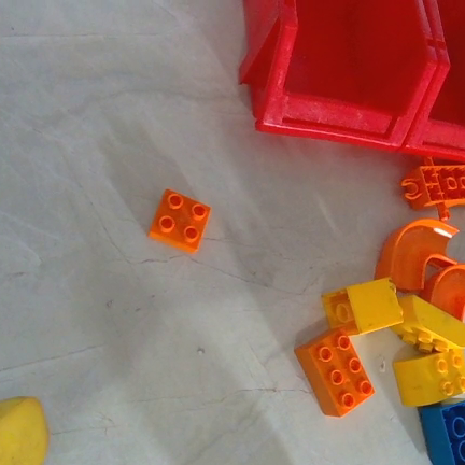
### If a plan requires the orange brick @ (329,361) to be right of the gripper in the camera view, is that requirement met?
Yes

### If a robot sorting these two by position mixed up its rule and ordered them left-to-right instead of right-to-left, which comes first, the blue brick @ (447,419) or the orange brick @ (329,361)?
The orange brick

